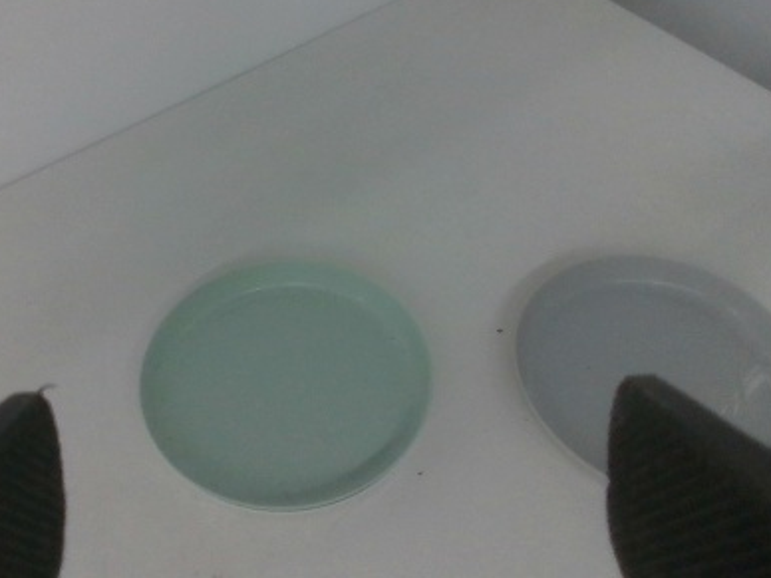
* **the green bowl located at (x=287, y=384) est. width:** 0.188 meters
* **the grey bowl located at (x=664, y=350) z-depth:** 0.602 meters
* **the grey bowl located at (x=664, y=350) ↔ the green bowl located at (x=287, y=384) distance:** 0.253 meters
